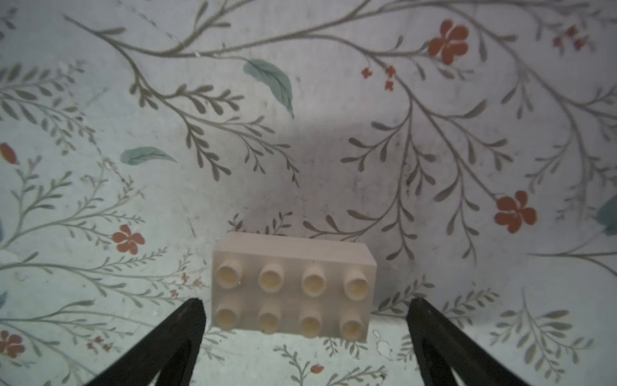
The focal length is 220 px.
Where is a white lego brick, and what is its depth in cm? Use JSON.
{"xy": [293, 287], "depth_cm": 8.3}
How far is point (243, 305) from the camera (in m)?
0.083
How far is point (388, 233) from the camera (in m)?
0.102
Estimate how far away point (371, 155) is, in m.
0.096
